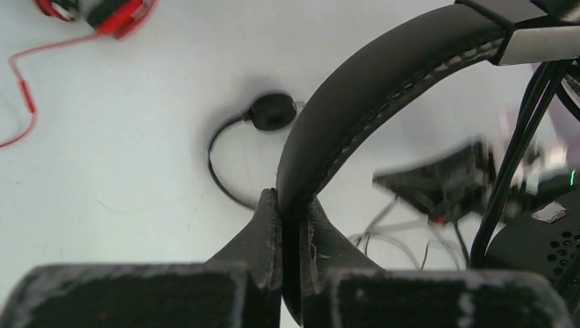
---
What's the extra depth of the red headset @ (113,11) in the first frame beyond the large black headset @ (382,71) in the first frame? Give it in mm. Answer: It's 406 mm deeper.
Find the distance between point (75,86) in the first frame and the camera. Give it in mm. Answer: 535 mm.
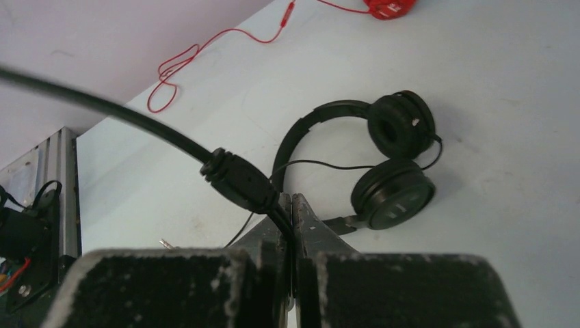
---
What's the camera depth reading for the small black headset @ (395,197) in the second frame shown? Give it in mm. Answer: It's 236 mm away.
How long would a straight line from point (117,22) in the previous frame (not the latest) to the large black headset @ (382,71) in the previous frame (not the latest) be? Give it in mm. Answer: Looks like 520 mm.
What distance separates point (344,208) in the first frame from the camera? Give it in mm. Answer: Somewhere near 606 mm.
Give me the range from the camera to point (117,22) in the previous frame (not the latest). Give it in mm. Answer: Depth: 511 mm.
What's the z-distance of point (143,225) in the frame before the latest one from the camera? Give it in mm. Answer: 519 mm from the camera.
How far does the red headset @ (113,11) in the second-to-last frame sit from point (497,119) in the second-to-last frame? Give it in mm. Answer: They're about 708 mm apart.
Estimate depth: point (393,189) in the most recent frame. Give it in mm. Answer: Around 234 mm.
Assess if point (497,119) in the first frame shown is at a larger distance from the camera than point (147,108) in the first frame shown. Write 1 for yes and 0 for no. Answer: 1
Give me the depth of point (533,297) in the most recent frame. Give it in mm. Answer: Roughly 214 mm from the viewpoint.
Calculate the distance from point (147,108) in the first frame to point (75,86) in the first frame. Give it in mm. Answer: Approximately 101 mm.
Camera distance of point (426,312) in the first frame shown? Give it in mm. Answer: 32 mm.
